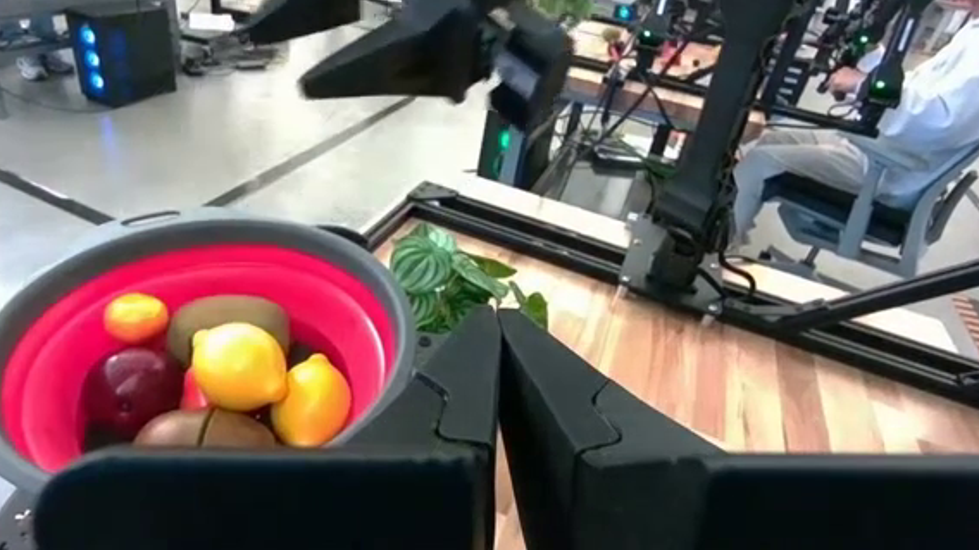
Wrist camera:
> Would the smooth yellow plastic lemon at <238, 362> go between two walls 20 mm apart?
No.
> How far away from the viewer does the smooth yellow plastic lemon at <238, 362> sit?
Its depth is about 273 mm.
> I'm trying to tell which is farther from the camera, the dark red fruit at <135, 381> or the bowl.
Looks like the bowl.
